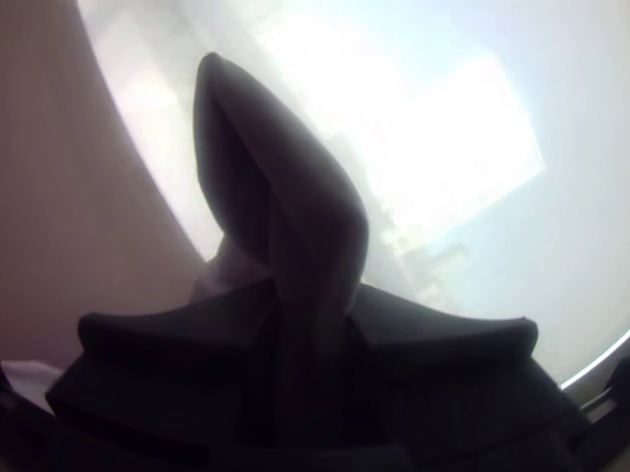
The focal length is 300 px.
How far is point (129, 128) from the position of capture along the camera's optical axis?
0.350 meters

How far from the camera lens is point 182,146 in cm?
45.8

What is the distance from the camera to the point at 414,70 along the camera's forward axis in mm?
389

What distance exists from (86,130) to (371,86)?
0.404 m

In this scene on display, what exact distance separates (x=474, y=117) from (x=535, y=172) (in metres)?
0.150

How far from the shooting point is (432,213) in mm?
460

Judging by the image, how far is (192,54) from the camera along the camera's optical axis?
41.4cm

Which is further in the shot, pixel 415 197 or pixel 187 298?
pixel 415 197

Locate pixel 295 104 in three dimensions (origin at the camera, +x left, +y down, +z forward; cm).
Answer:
(3.0, -20.2, 43.2)

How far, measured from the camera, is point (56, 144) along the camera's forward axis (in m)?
0.221

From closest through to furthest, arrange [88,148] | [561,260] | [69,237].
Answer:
1. [69,237]
2. [88,148]
3. [561,260]

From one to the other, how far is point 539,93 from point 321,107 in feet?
1.246

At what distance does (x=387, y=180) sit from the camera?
1.486 ft

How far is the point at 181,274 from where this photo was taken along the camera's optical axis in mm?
338

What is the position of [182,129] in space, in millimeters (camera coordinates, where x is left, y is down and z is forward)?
(226, -176, 452)

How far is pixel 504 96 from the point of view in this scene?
1.230 ft

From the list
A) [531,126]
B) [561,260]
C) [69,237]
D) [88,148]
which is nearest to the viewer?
[69,237]

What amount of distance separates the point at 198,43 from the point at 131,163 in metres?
0.251

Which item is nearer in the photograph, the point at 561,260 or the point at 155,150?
the point at 155,150

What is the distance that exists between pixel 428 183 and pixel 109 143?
0.463 meters

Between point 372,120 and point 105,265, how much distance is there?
403 millimetres

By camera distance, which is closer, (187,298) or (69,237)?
(69,237)

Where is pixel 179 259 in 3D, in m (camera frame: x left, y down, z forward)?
(0.168, 0.032, 0.348)
